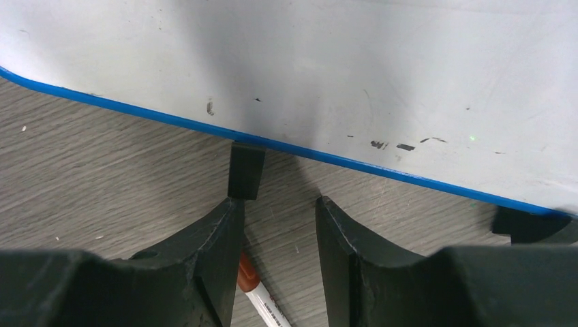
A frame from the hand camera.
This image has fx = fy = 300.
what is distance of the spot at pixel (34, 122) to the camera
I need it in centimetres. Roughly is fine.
14

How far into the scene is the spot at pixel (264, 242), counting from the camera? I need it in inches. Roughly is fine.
6

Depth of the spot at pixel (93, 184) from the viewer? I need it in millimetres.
149

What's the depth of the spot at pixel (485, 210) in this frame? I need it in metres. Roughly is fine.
0.16

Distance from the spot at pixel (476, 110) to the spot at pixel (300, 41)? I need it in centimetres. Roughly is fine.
6

